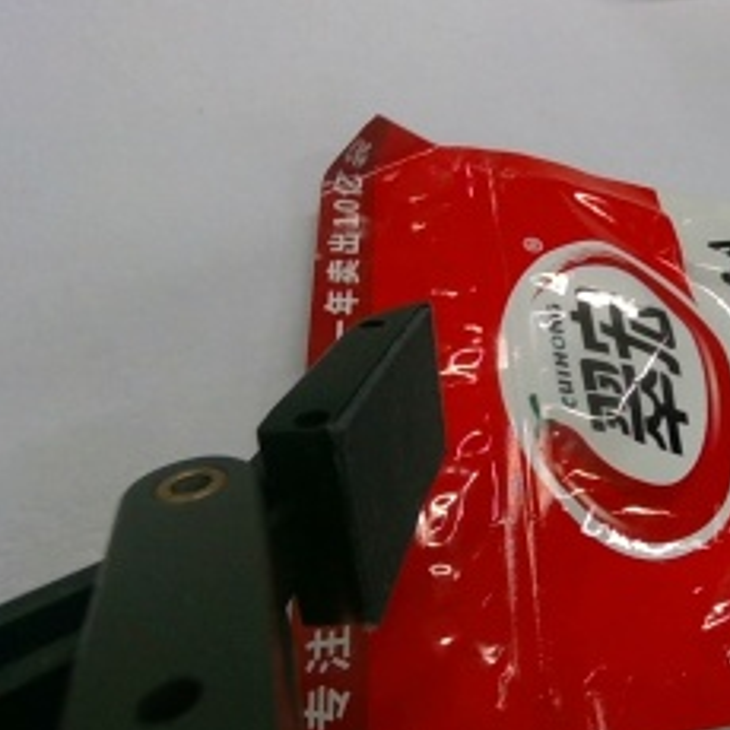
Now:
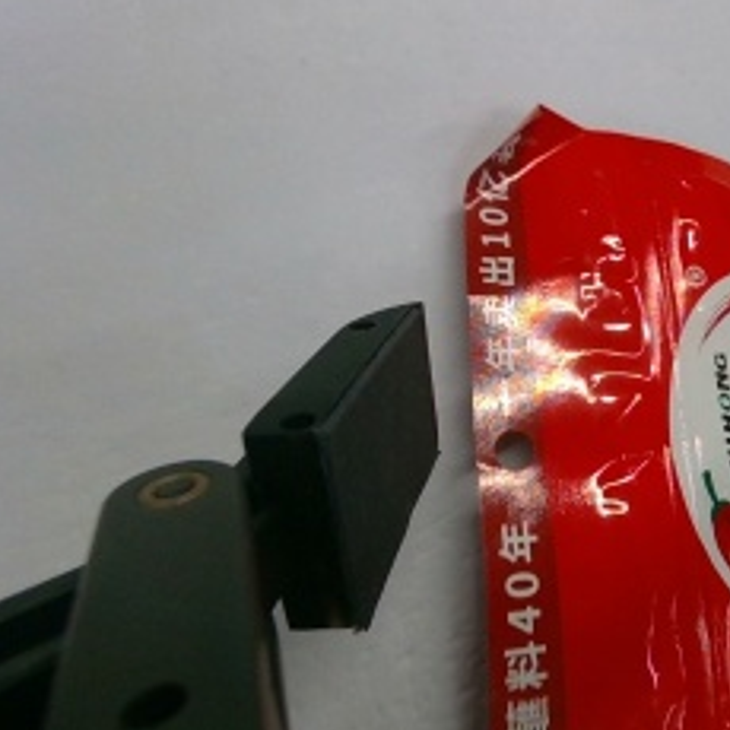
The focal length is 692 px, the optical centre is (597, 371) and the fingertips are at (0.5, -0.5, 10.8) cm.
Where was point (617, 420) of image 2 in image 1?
[445, 355]
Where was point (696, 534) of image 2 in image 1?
[521, 448]
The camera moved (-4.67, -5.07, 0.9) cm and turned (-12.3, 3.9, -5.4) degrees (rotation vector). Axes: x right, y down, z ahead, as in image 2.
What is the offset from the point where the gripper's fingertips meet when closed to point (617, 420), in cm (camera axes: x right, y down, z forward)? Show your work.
Same point in image 1: (445, 355)
Lens distortion: small
Corrected for the turn = (445, 355) rotated by (12.3, -3.9, 5.4) degrees = (399, 184)
Shift in y = 184 − 420 = -236 px
Pixels from centre = 184 − 371 = -187 px
Depth = (focal length × move down − pixels from centre × move ahead) / shift = (692 × (-5.07) − (-187) × 0.9) / (-236) = (-3508.44 − (-168.3)) / (-236) = -3340.14 / (-236) = 14.2 cm
Right of the camera = (x − centre x) × depth / focal length = (617 − 597) × 14.2 / 692 = 0.4 cm
Down from the camera = (y − centre y) × depth / focal length = (420 − 371) × 14.2 / 692 = 1.0 cm
From the fingertips = (right, down, depth) − fingertips = (0.4, 1.0, 14.2) − (0.5, -0.5, 10.8) = (-0.1, 1.5, 3.4) cm
Between the fingers? no
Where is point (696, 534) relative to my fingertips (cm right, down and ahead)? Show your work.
Same point in image 1: (521, 448)
Lens distortion: small
Corrected for the turn = (521, 448) rotated by (12.3, -3.9, 5.4) degrees = (473, 289)
Shift in y = 289 − 534 = -245 px
Pixels from centre = 289 − 371 = -82 px
Depth = (focal length × move down − pixels from centre × move ahead) / shift = (692 × (-5.07) − (-82) × 0.9) / (-245) = (-3508.44 − (-73.8)) / (-245) = -3434.64 / (-245) = 14.0 cm
Right of the camera = (x − centre x) × depth / focal length = (696 − 597) × 14.0 / 692 = 2.0 cm
Down from the camera = (y − centre y) × depth / focal length = (534 − 371) × 14.0 / 692 = 3.3 cm
From the fingertips = (right, down, depth) − fingertips = (2.0, 3.3, 14.0) − (0.5, -0.5, 10.8) = (1.5, 3.8, 3.2) cm
Between the fingers? no
